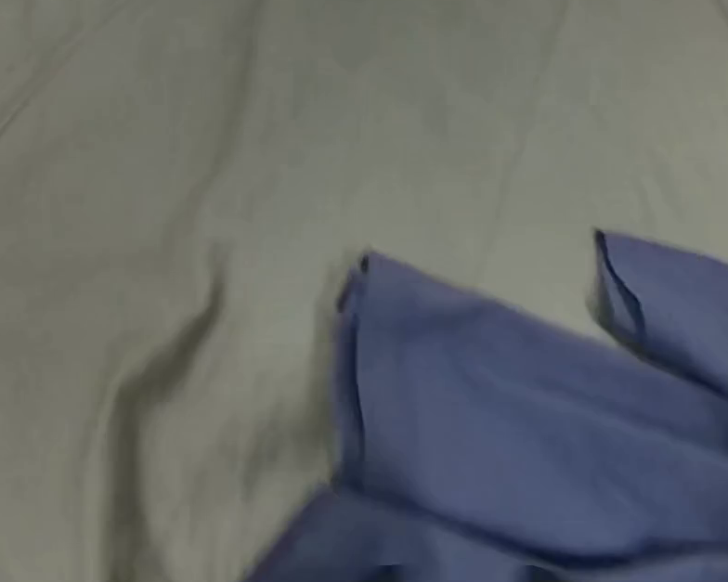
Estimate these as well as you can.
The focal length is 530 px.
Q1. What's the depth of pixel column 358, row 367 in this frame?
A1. around 0.191 m

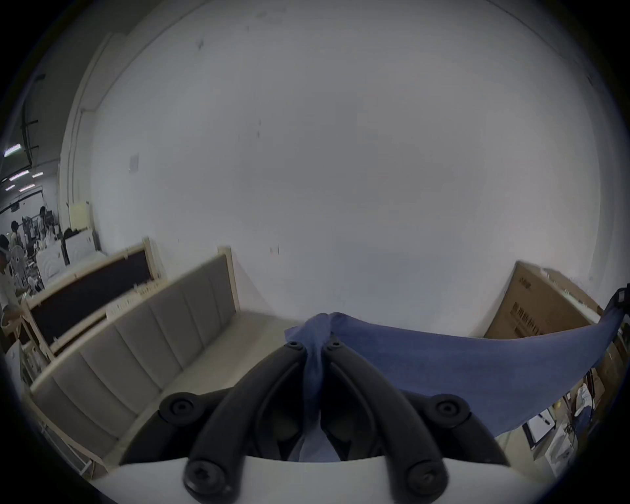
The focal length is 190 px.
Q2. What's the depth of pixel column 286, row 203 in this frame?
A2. around 0.777 m

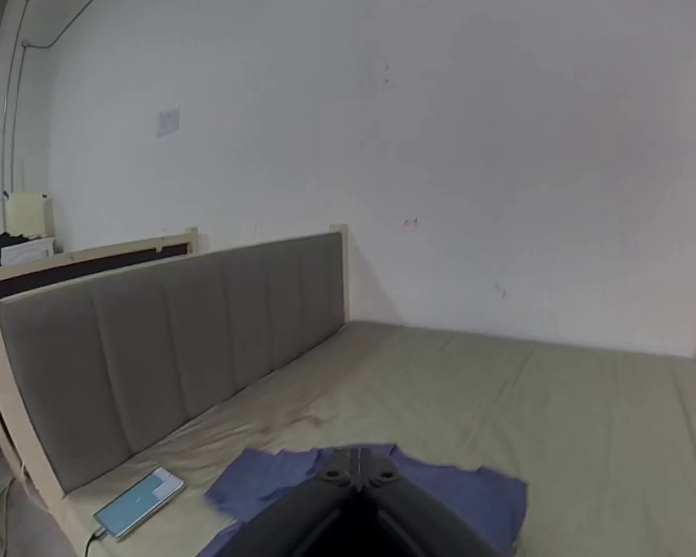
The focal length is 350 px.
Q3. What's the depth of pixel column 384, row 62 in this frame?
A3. around 1.178 m

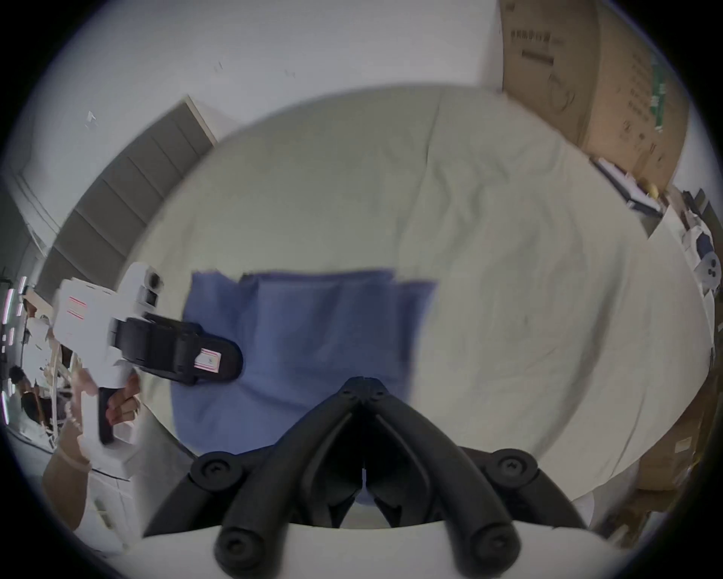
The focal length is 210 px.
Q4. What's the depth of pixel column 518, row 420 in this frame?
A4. around 0.119 m

